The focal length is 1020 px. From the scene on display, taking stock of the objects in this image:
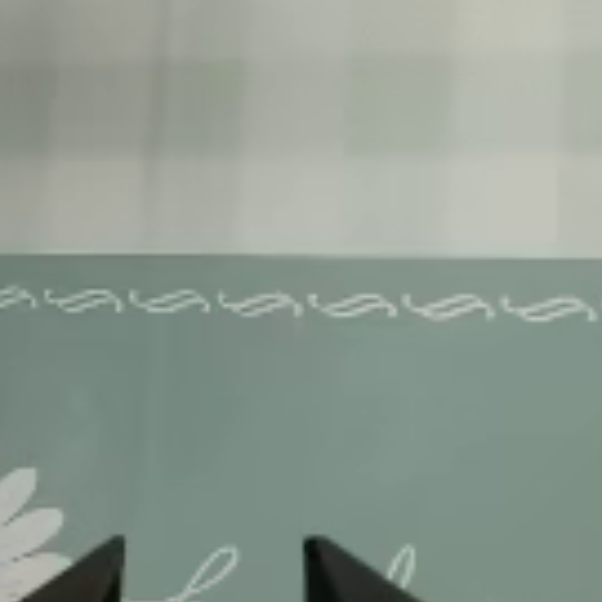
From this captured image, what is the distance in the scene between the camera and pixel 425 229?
39.4 centimetres

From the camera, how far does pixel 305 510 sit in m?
0.377

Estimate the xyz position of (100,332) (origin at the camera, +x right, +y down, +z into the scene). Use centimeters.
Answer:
(-7.9, 1.2, 40.0)

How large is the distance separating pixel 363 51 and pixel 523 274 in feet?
0.353

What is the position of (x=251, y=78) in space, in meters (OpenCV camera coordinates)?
(-0.020, -0.089, 0.413)

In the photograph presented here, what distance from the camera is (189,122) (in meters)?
0.413

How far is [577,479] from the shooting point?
0.368 meters

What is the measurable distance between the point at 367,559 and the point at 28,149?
0.700 feet

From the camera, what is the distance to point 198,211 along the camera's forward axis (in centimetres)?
40.5

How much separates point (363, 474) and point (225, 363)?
0.068 m

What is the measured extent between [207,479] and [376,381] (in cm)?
7.4

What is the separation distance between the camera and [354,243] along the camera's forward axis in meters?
0.396

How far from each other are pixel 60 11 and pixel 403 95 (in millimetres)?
147

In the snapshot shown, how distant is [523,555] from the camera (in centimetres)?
36.5

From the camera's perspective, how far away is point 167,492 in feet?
1.263

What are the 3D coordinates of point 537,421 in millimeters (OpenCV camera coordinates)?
(84, 44, 374)

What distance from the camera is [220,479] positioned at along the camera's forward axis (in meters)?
0.383

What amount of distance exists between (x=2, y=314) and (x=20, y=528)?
86mm
